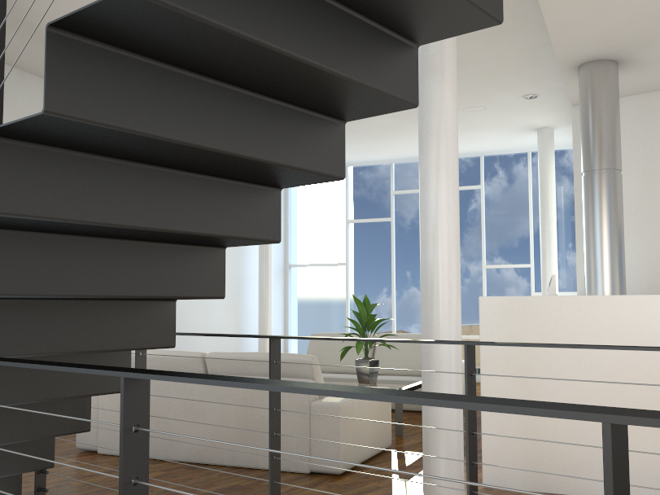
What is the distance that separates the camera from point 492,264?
765 centimetres

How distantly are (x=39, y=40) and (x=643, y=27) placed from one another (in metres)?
3.40

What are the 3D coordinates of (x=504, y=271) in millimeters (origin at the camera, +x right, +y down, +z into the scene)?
(1837, 253, 7605)

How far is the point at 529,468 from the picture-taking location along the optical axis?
3123 mm

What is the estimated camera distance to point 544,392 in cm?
312

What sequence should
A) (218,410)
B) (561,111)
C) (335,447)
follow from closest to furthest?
(335,447), (218,410), (561,111)

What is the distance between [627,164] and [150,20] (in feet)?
13.8

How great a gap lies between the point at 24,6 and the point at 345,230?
4934mm

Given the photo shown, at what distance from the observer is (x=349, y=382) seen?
4917 millimetres

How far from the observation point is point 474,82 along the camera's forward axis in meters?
5.20

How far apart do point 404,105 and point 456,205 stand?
0.84m

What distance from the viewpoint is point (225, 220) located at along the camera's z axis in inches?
79.4

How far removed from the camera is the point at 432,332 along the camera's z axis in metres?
2.61

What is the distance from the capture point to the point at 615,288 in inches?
158

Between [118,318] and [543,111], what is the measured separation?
4.61 metres

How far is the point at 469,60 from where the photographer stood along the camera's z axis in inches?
186

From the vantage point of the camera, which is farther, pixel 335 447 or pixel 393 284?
pixel 393 284

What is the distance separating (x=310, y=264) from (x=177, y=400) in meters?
4.74

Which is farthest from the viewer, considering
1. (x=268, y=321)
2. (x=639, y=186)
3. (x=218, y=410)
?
(x=268, y=321)

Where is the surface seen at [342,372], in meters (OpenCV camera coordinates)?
(0.11, 1.08, 6.22)

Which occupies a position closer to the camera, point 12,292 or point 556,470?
point 12,292

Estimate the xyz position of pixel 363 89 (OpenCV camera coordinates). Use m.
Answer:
(0.08, -0.38, 1.76)

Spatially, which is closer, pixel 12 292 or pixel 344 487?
pixel 12 292
